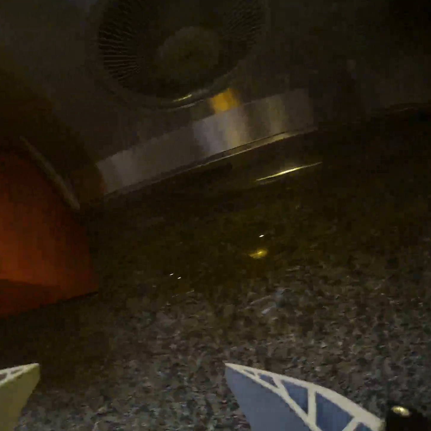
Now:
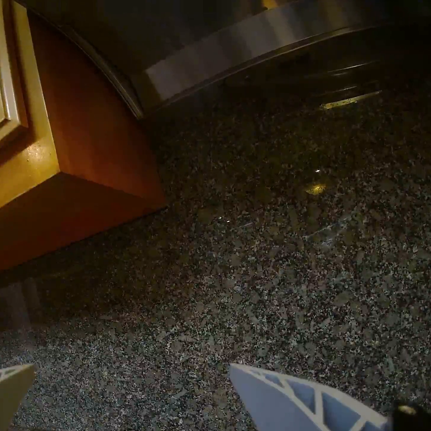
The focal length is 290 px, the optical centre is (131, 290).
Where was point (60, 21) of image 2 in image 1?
[1, 123]
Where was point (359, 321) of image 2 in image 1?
hidden
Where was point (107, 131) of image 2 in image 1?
[39, 228]
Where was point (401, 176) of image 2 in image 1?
[311, 277]
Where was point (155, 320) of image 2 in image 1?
[83, 400]
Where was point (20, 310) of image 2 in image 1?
out of view
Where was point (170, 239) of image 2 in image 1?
[100, 322]
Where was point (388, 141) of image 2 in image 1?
[300, 245]
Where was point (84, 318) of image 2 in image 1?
hidden
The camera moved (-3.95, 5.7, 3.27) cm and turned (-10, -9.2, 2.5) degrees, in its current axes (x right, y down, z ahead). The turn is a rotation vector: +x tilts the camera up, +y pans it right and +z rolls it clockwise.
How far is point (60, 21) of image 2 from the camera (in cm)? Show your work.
In image 1: (1, 123)
Lens distortion: too large to triangulate
Depth by eye ≈ 30.3 cm
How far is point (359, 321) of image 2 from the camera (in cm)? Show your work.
In image 1: hidden, so can't triangulate
Depth by eye ≈ 39.3 cm
